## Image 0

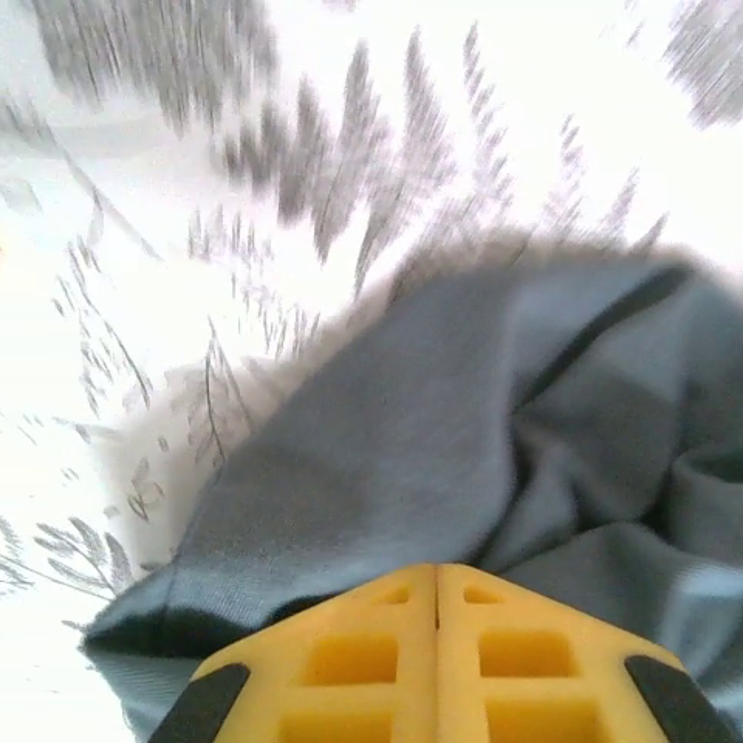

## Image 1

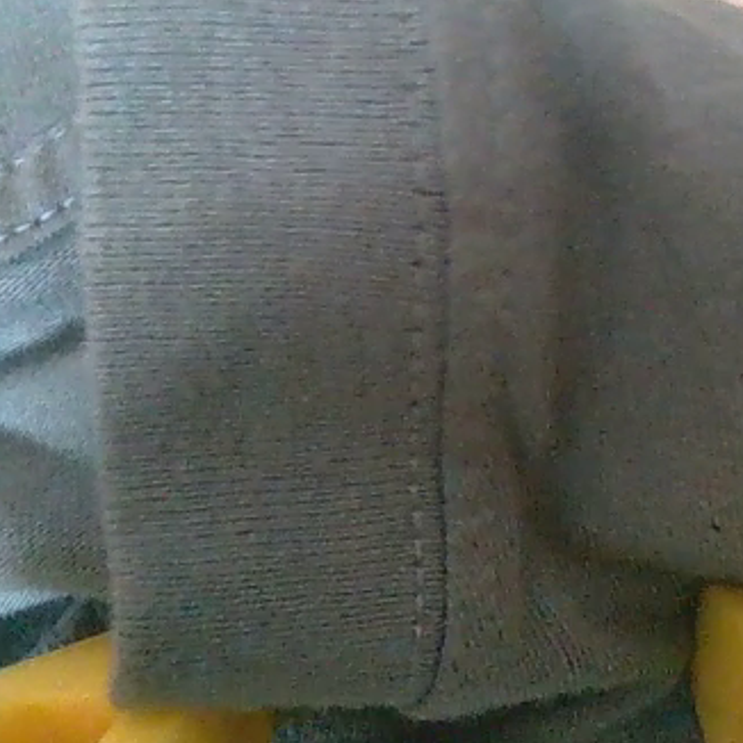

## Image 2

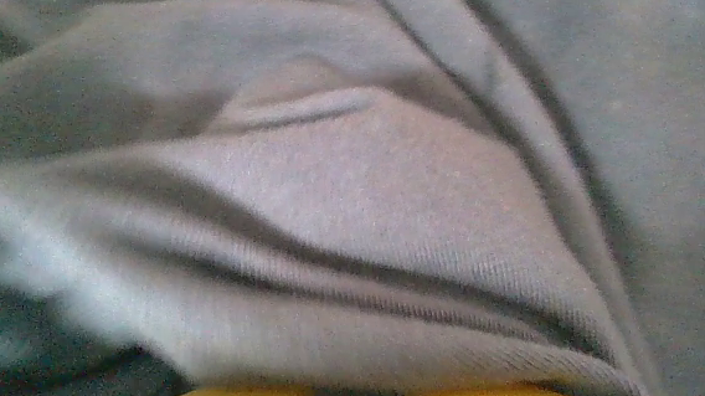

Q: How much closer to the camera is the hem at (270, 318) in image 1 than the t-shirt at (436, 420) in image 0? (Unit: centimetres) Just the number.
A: 8.9
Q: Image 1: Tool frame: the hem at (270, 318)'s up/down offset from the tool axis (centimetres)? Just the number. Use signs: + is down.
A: -4.1
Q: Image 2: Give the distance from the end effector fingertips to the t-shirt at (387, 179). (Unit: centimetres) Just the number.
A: 4.0
